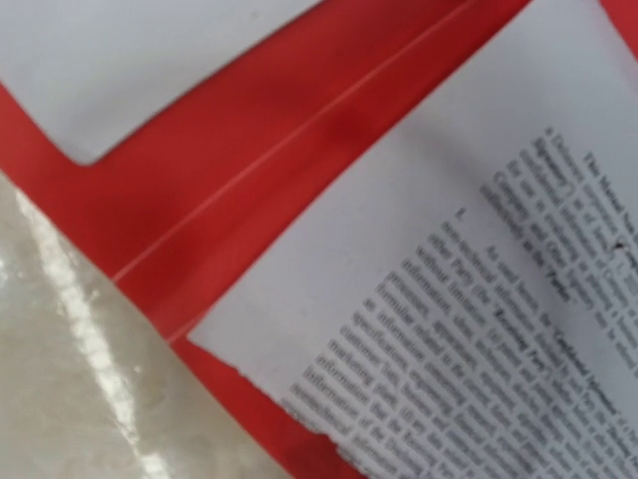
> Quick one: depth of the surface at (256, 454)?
It's 0.136 metres away.
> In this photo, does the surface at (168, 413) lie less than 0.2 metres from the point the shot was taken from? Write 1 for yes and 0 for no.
1
